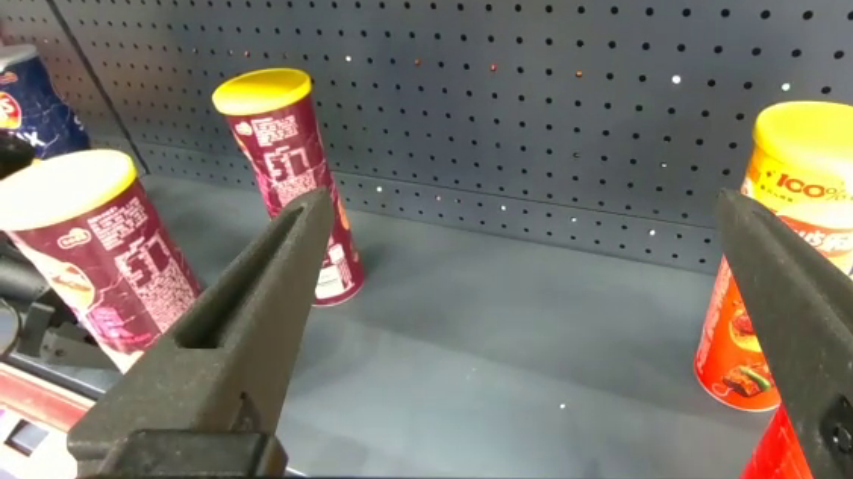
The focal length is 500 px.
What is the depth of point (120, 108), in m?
0.65
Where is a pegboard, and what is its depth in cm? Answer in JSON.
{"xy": [550, 78], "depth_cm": 40.8}
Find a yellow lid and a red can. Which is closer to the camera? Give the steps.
Yellow lid: at (261, 91), depth: about 34.9 cm
Red can: at (79, 216), depth: about 25.6 cm
Compare the depths: 25.6 < 34.9
Answer: red can
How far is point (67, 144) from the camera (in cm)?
53.5
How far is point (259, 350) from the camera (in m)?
0.08
